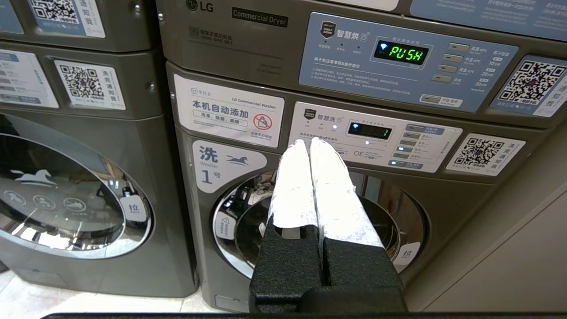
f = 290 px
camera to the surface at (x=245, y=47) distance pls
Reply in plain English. That's 41.7 cm.
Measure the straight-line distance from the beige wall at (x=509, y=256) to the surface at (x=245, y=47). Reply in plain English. Around 78.5 cm.
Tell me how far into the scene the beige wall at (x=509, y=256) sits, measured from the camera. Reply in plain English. Estimated at 70.8 cm.
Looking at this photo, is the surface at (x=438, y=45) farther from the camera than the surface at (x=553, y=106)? No.
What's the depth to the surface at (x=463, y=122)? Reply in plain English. It's about 46.9 cm away.
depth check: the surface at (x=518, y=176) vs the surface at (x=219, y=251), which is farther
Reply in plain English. My answer is the surface at (x=219, y=251).
